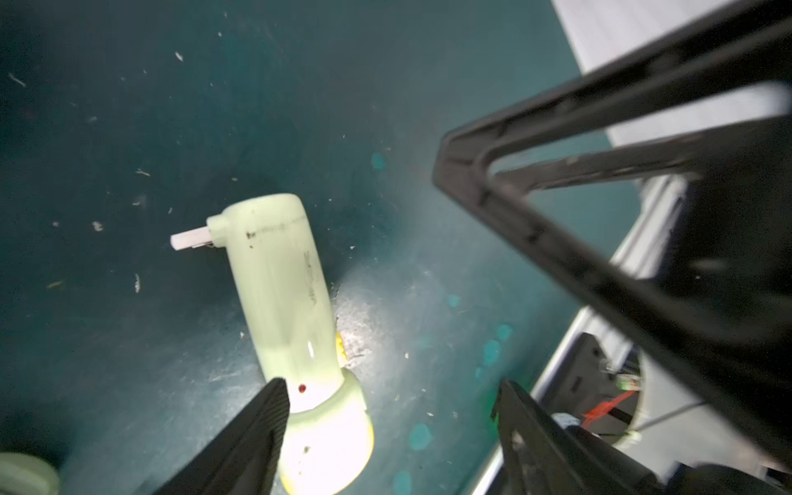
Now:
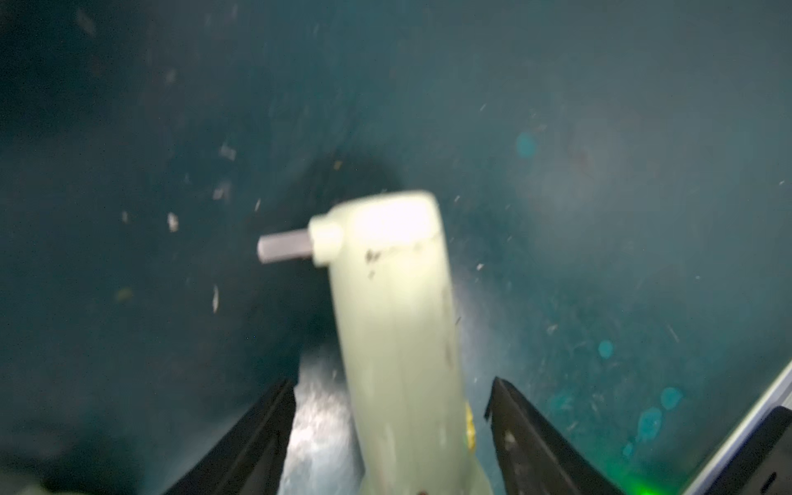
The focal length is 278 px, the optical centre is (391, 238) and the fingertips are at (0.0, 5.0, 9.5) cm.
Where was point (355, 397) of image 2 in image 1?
[254, 334]
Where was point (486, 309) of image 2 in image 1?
[360, 278]
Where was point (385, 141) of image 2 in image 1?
[271, 161]
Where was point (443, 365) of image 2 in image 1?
[309, 301]
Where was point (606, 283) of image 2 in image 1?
[448, 254]
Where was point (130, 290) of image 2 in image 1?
[62, 281]
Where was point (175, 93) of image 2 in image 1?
[97, 130]
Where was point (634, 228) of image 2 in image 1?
[463, 215]
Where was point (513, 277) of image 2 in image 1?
[378, 253]
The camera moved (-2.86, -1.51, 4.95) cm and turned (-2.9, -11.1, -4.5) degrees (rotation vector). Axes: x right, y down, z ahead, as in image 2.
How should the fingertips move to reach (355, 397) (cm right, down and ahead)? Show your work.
Same point in image 1: (254, 334)
Lens distortion: small
Without the rotation = (254, 334) rotated by (2.9, 11.1, 4.5) degrees = (311, 304)
Shift in y = 304 - 397 = -93 px
Pixels from centre = 304 - 238 = 66 px
Depth = (focal length · move down - pixels from centre · move ahead) / shift = (278 · (-1.51) - 66 · 4.95) / (-93) = (-419.78 - 326.7) / (-93) = -746.48 / (-93) = 8.0 cm
Right of the camera ≈ -1.0 cm
Down from the camera ≈ 4.3 cm
From the fingertips = (right, down, depth) - fingertips = (-1.0, 4.3, 8.0) - (0.0, 5.0, 9.5) = (-1.0, -0.7, -1.5) cm
Between the fingers? maybe
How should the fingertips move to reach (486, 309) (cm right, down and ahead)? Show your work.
Same point in image 1: (360, 278)
Lens distortion: small
Without the rotation = (360, 278) rotated by (2.9, 11.1, 4.5) degrees = (412, 263)
Shift in x = 412 - 486 = -74 px
Pixels from centre = 412 - 391 = 21 px
Depth = (focal length · move right - pixels from centre · move ahead) / shift = (278 · (-2.86) - 21 · 4.95) / (-74) = (-795.08 - 103.95) / (-74) = -899.03 / (-74) = 12.1 cm
Right of the camera ≈ 4.2 cm
Down from the camera ≈ 2.9 cm
From the fingertips = (right, down, depth) - fingertips = (4.2, 2.9, 12.1) - (0.0, 5.0, 9.5) = (4.2, -2.1, 2.6) cm
Between the fingers? no
